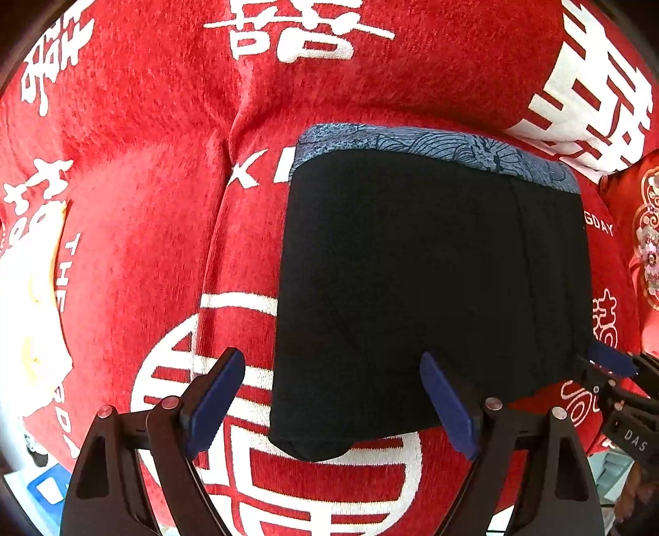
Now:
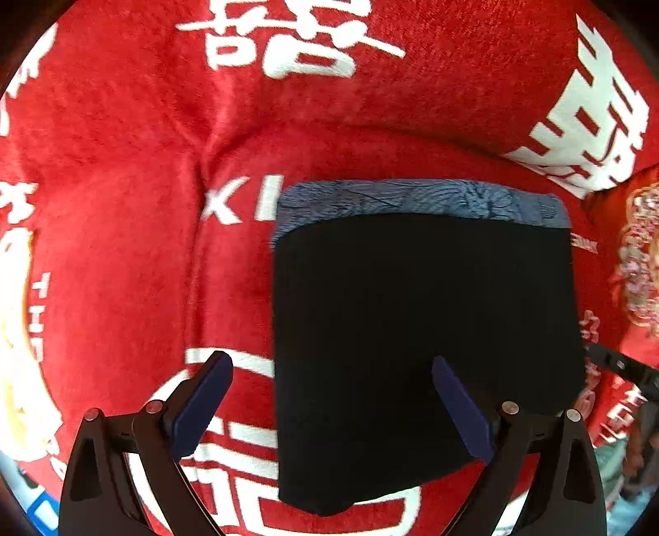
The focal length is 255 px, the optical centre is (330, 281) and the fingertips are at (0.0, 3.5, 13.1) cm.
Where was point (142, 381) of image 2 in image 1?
[156, 324]
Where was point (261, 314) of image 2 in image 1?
[272, 260]
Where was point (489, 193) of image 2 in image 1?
[496, 149]
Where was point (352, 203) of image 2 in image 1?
[367, 138]
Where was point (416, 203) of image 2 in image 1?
[426, 147]
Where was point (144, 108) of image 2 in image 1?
[177, 91]
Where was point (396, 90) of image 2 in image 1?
[392, 68]
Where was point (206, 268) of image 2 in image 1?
[226, 225]
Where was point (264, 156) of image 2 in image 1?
[282, 132]
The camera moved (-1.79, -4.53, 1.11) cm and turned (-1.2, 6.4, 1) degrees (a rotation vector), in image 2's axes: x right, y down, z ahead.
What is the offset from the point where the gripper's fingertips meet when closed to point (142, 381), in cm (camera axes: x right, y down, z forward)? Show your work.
Match in image 1: (156, 324)
Lens distortion: too large to triangulate
Depth ≈ 15.7 cm
Right of the camera ≈ -15.6 cm
Down from the camera ≈ 8.3 cm
From the fingertips = (right, down, depth) - fingertips = (-15.6, 8.3, 15.7) - (0.0, 3.5, 13.1) = (-15.6, 4.8, 2.6) cm
Between the fingers? no
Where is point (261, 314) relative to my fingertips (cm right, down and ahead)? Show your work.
Match in image 1: (272, 260)
Lens distortion: small
Corrected for the turn = (272, 260) rotated by (1.2, -6.4, -1) degrees = (241, 255)
Disparity in y = 255 - 314 = -59 px
Pixels from centre = 255 - 281 = -26 px
Depth = (focal length * move down - pixels from centre * move ahead) / disparity = (255 * (-4.53) - (-26) * 1.11) / (-59) = (-1155.15 - (-28.86)) / (-59) = -1126.29 / (-59) = 19.1 cm
Right of the camera ≈ -5.3 cm
Down from the camera ≈ 2.6 cm
From the fingertips = (right, down, depth) - fingertips = (-5.3, 2.6, 19.1) - (0.0, 3.5, 13.1) = (-5.3, -0.9, 6.0) cm
Between the fingers? no
